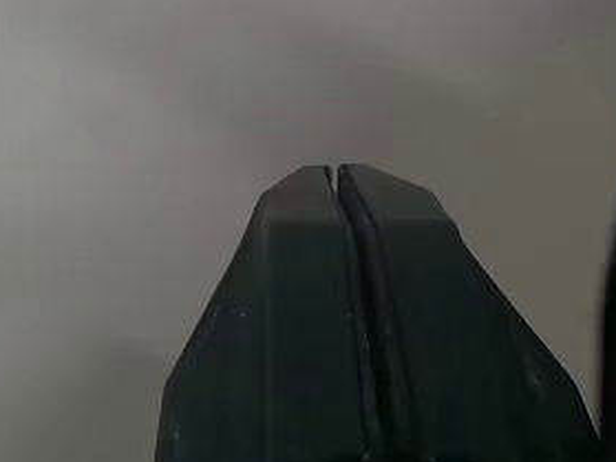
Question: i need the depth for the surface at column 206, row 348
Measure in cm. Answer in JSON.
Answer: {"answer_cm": 6.8}

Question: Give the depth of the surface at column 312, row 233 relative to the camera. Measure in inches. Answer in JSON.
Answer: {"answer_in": 2.9}

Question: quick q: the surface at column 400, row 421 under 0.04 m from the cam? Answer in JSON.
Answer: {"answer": false}

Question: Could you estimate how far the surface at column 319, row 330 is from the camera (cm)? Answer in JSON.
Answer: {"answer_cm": 6.6}

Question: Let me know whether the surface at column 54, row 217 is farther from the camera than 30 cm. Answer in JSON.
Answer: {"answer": false}

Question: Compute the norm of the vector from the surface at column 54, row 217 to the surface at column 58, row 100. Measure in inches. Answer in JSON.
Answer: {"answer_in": 1.0}

